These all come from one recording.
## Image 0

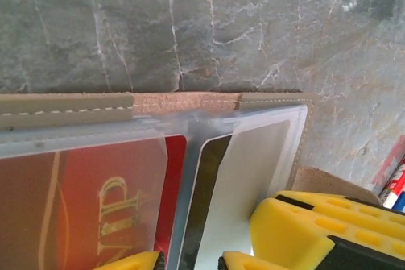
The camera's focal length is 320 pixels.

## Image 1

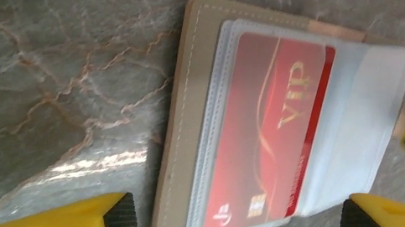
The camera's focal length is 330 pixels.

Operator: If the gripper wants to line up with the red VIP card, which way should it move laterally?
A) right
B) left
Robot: A
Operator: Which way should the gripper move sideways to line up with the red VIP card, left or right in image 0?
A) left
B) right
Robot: A
